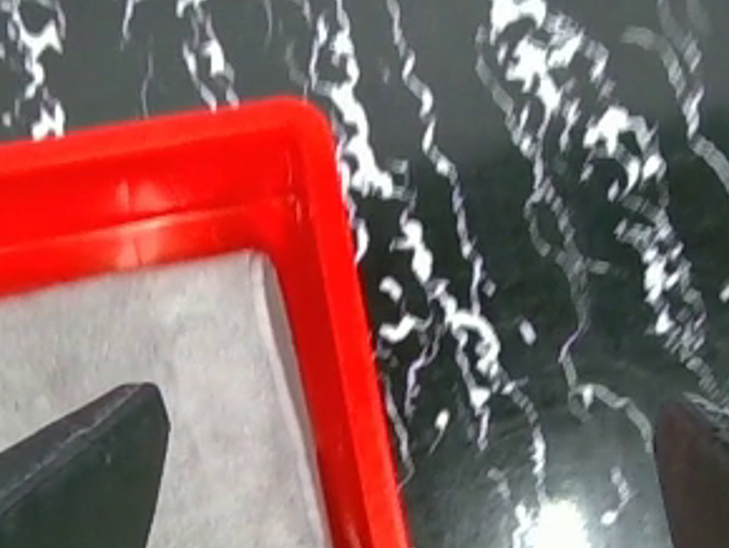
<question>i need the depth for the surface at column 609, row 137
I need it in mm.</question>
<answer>Close to 496 millimetres.</answer>
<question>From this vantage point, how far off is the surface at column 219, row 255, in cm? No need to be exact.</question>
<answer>Somewhere near 48 centimetres.</answer>
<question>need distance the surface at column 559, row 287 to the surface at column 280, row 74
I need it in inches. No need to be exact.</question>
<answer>Around 7 inches, point to point.</answer>
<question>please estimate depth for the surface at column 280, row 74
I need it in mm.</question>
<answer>I'd say 507 millimetres.</answer>
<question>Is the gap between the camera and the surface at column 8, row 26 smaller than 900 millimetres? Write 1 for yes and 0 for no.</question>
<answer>1</answer>
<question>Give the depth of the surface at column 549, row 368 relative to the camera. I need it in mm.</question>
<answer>I'd say 468 millimetres.</answer>
